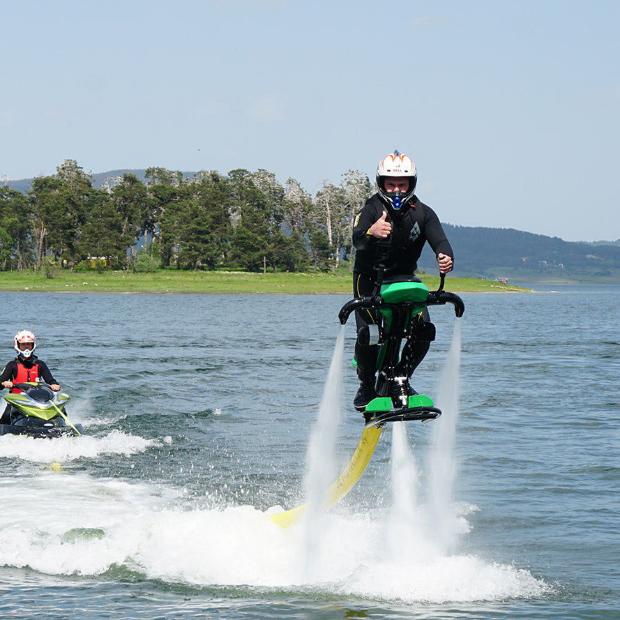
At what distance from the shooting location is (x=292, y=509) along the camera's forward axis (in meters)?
26.4

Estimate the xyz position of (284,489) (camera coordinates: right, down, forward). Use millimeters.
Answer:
(-459, 3198, 32903)

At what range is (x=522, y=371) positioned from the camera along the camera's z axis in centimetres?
7696

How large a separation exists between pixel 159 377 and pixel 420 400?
161 ft

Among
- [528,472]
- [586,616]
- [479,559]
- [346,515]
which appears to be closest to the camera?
[586,616]

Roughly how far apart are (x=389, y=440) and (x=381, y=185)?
26.3 m

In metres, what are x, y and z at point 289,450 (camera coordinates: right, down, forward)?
(-0.46, 3.08, 40.65)

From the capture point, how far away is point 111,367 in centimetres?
7358

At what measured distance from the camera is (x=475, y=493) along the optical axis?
107 ft

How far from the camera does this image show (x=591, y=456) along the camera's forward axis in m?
39.3

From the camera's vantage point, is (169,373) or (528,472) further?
(169,373)

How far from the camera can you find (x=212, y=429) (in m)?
46.4

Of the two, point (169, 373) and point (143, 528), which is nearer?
point (143, 528)

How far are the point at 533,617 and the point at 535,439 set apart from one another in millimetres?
23299

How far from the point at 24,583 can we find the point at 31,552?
217 cm

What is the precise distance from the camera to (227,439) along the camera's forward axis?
43.5m

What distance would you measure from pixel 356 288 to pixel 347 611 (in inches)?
151

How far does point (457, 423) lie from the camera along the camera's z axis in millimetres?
49309

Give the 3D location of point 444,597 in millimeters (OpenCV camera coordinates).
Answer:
(1580, 3372, 21733)

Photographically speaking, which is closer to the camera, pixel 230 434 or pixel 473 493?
pixel 473 493

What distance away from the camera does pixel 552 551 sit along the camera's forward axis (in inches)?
1019

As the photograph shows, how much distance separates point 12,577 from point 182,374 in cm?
4806

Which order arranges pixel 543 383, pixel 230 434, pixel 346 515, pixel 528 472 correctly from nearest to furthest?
pixel 346 515, pixel 528 472, pixel 230 434, pixel 543 383
